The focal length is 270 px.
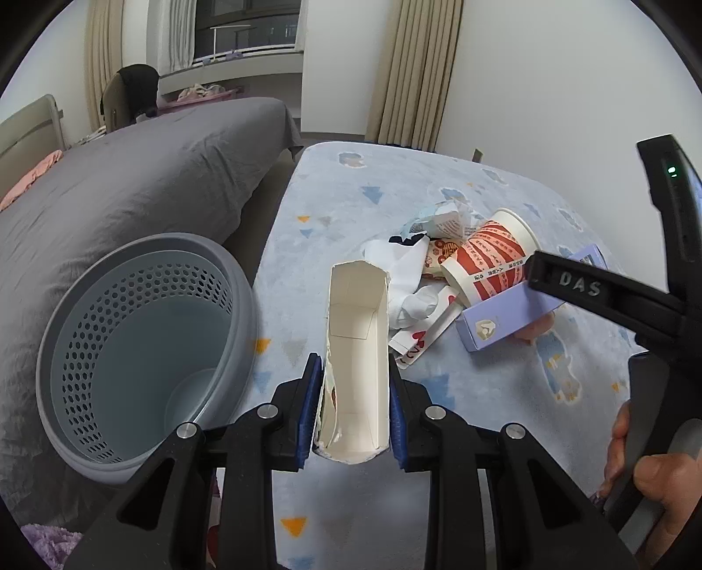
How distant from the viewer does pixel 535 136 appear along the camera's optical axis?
0.74 meters

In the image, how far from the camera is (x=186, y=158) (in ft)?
1.50

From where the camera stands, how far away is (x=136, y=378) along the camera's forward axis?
28.8cm

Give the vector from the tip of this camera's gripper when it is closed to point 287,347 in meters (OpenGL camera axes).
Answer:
(-0.049, -0.006, -0.068)

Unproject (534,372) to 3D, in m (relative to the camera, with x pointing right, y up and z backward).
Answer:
(0.168, -0.073, -0.199)

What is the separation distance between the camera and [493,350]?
214 mm

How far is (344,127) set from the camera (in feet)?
5.97

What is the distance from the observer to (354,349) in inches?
4.18

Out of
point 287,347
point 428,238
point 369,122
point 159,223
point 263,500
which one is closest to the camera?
point 263,500

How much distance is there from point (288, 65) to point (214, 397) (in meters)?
2.36

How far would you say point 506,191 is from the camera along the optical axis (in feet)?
1.56

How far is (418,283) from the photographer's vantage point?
0.24m

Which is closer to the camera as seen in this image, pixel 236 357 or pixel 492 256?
pixel 236 357

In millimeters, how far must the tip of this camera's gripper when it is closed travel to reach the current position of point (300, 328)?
91

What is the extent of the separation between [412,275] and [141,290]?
330mm

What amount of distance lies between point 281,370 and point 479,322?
0.15 meters

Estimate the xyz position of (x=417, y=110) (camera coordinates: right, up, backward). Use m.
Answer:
(0.474, 1.310, -1.563)

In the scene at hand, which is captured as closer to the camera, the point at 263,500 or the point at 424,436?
the point at 263,500

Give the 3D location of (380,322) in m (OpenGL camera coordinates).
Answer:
(0.011, -0.012, -0.107)

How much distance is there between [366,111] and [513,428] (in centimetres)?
216.8

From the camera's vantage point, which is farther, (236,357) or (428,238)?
(428,238)

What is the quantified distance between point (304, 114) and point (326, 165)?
5.818ft

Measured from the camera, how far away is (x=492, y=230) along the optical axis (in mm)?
205

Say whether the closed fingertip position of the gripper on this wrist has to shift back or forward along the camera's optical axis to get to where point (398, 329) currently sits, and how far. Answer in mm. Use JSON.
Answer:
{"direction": "forward", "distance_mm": 75}

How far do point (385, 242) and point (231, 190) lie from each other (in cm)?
59.2

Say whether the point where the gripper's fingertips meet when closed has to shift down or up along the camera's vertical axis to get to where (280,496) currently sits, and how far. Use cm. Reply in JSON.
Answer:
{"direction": "down", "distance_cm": 8.8}

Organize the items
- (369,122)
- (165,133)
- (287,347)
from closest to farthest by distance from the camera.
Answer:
(287,347) → (165,133) → (369,122)
